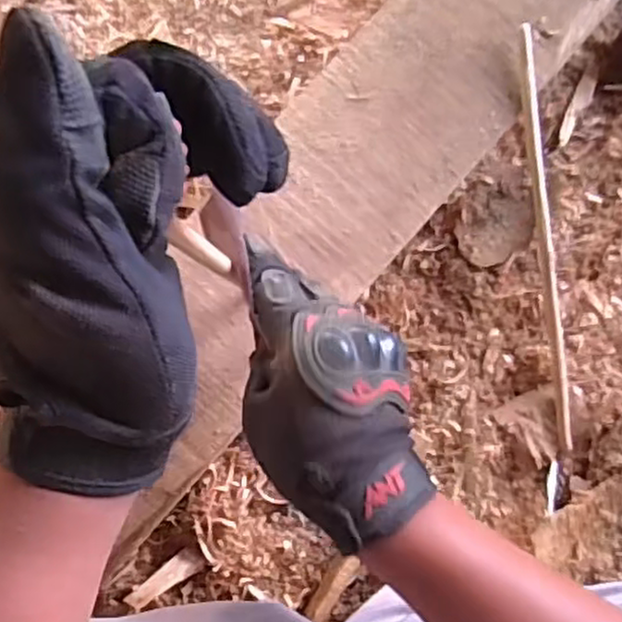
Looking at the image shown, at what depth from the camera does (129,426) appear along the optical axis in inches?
8.86

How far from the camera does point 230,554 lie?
49.1 cm

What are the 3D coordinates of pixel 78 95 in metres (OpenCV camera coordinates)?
(-0.057, -0.050, 0.185)

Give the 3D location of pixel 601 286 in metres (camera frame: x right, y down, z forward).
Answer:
(0.219, -0.014, 0.557)

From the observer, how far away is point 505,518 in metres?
0.523

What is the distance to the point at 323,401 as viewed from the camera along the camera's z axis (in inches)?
13.66

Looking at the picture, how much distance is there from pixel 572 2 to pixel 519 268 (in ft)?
0.617

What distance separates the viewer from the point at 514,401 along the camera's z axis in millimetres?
536

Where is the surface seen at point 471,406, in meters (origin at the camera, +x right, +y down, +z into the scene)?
(0.118, 0.074, 0.526)

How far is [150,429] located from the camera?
0.232 m

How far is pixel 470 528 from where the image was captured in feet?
1.137

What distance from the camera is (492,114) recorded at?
0.530 m

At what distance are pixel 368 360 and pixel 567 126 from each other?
12.84 inches

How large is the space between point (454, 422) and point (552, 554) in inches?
4.72

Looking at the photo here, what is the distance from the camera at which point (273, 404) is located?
352 mm

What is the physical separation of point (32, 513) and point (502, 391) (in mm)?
391

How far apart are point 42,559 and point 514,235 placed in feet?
1.411
